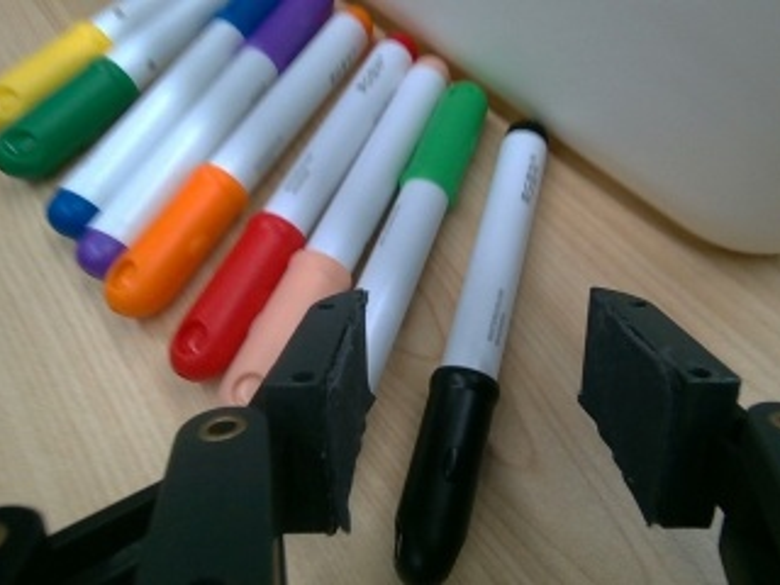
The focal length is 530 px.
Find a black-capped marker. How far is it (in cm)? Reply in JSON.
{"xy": [435, 505], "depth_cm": 10.8}
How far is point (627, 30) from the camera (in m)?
0.13
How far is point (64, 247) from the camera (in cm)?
15.5
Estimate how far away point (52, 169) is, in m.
0.16
